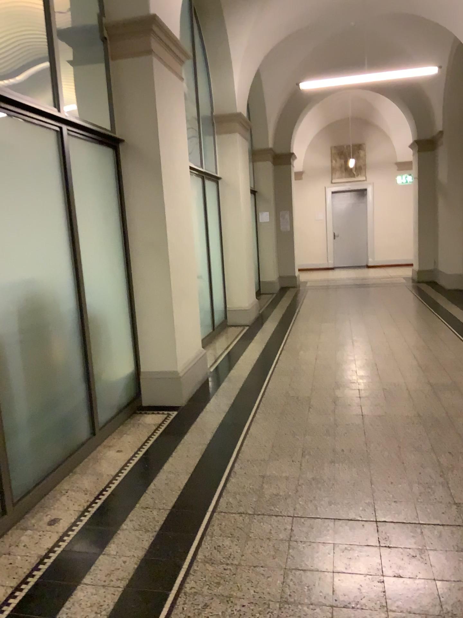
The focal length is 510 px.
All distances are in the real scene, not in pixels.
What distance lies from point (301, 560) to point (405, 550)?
0.45m

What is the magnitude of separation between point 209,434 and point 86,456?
2.73 ft

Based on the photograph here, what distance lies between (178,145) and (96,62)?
900 mm

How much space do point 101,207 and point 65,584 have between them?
2578mm

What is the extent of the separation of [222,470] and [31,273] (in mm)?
1591

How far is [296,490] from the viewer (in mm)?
2766

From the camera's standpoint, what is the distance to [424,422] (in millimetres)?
3559

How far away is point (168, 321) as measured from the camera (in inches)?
167

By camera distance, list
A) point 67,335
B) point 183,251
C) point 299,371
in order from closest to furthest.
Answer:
1. point 67,335
2. point 183,251
3. point 299,371

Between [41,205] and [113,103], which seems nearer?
[41,205]

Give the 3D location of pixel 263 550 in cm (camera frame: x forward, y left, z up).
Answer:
(228, -14, -110)

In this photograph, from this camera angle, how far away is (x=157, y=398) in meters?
4.26

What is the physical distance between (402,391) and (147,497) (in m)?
2.37

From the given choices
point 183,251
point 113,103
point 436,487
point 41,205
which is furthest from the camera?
point 183,251

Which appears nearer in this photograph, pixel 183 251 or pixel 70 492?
pixel 70 492

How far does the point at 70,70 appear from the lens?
397 centimetres

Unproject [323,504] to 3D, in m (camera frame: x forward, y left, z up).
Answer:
(2.60, -0.47, -1.02)

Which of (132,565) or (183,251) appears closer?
(132,565)

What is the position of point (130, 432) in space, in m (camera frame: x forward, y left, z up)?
(3.75, 0.73, -0.95)

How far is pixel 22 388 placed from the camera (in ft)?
9.09

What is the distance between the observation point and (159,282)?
13.7 feet

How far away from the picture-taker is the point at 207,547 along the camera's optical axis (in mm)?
2322

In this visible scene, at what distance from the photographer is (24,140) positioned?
2877 millimetres
